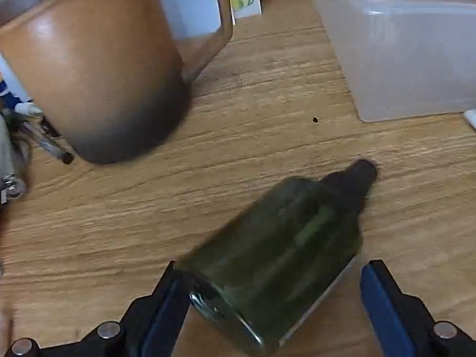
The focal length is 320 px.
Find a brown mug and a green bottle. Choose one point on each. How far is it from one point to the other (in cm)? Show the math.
Brown mug: pixel (81, 29), depth ≈ 10.0 cm
Green bottle: pixel (260, 275), depth ≈ 8.3 cm
Gap across the image ≈ 11.4 cm
Depth gap = 10.0 - 8.3 = 1.7 cm
Total distance = sqrt(gap across the image^2 + depth gap^2) = sqrt(11.4^2 + 1.7^2) = 11.5 cm
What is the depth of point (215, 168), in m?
0.16
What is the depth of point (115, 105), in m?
0.14
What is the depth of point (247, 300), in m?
0.08
